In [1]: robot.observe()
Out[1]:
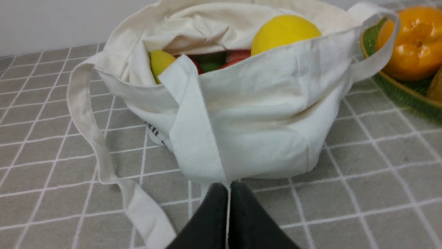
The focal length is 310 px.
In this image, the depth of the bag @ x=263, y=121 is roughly 0.238 m.
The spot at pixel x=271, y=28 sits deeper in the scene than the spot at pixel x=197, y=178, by 0.052 m.
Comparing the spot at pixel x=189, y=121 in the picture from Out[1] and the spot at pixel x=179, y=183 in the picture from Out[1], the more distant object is the spot at pixel x=179, y=183 in the picture from Out[1].
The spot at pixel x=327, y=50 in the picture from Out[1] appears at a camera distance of 0.233 m.
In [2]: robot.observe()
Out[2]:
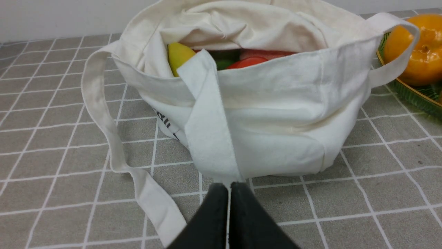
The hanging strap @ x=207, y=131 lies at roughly 0.191 m from the camera.
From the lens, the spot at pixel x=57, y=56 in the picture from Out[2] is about 0.474 m away.
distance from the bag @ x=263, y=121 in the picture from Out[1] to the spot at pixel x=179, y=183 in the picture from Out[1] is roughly 0.109 m
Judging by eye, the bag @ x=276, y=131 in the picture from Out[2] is 0.239 m from the camera.
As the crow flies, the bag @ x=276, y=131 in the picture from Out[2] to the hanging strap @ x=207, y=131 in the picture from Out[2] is 0.071 m.
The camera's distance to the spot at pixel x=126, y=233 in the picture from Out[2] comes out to 0.254 m.
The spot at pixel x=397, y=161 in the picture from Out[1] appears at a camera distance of 0.305 m.
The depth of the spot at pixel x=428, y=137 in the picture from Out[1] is 0.327 m.
